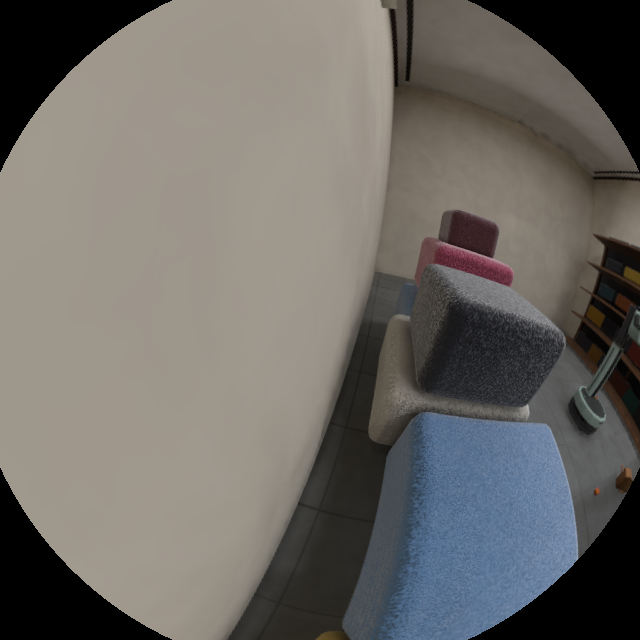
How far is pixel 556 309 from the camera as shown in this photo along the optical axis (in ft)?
8.98

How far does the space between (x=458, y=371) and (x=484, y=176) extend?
421.0 cm

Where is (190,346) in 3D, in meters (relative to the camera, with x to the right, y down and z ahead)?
(-0.059, 0.012, 0.084)

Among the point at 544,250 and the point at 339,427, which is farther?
the point at 544,250

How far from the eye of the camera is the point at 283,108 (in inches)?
3.49

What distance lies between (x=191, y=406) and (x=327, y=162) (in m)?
0.25

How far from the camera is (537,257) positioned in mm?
2575

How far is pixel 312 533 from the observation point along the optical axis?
0.56m

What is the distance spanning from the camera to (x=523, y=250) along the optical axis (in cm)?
267.4

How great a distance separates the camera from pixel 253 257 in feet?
0.39

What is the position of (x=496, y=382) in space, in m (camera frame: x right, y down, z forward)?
(0.576, 0.204, 0.504)

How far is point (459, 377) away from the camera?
542 millimetres

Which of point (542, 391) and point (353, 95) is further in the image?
point (542, 391)

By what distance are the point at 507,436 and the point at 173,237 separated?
88.9cm

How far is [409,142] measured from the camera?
2603 millimetres

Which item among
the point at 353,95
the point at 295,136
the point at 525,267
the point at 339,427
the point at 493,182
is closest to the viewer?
the point at 295,136

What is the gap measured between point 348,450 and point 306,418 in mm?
749

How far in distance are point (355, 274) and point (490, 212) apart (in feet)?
13.36

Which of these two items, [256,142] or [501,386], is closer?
[256,142]

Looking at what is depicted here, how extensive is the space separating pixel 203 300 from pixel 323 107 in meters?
0.22

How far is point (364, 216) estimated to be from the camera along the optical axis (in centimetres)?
60.9

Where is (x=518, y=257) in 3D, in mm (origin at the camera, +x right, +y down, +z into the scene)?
(3953, -1245, 2782)

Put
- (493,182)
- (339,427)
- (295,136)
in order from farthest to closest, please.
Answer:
(493,182), (339,427), (295,136)
